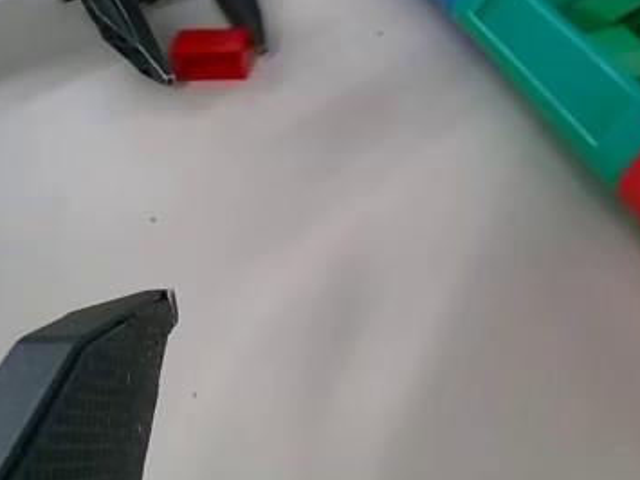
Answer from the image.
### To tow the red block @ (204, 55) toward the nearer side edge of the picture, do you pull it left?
Yes.

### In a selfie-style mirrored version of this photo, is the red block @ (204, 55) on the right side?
Yes.

